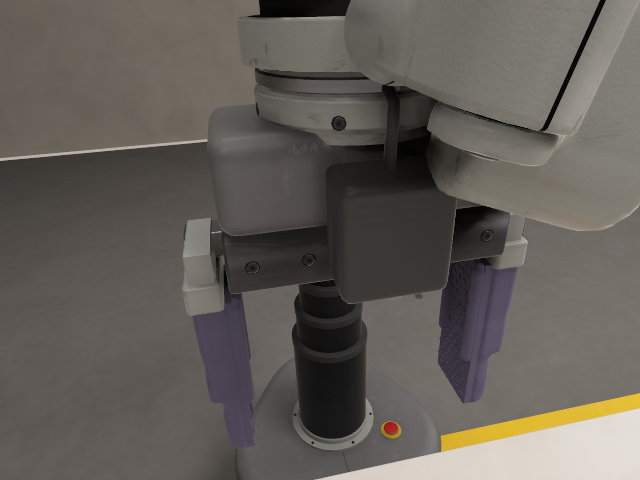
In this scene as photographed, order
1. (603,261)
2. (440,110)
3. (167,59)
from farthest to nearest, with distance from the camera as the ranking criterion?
1. (167,59)
2. (603,261)
3. (440,110)

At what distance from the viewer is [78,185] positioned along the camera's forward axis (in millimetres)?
3426

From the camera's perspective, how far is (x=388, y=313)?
6.109 ft

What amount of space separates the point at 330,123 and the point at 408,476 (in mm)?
372

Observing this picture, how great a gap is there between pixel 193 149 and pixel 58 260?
204.8 cm

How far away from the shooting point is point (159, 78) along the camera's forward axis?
13.651 ft

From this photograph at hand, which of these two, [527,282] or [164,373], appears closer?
[164,373]

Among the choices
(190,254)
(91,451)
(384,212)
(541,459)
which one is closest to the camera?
(384,212)

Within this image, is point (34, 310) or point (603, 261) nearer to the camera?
point (34, 310)

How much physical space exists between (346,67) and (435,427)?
1097 mm

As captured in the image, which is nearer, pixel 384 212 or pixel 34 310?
pixel 384 212

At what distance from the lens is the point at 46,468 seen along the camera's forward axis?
128.8cm

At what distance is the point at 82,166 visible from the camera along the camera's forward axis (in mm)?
3854

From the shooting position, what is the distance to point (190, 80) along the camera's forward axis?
4222 mm

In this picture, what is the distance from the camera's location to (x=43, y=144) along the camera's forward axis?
4214 millimetres

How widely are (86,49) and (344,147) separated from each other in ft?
15.234

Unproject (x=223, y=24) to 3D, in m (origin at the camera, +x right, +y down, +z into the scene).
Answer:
(-0.879, -1.964, 4.067)

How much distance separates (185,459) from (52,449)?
41.8 centimetres

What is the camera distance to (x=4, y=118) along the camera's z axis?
4051 millimetres

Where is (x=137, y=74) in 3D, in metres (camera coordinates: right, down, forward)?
(-1.680, -1.523, 4.109)

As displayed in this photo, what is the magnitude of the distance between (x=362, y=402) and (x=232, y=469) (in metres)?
0.508

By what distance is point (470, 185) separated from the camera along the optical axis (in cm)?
9.8

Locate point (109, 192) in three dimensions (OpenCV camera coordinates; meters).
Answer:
(-1.539, -0.347, 3.263)
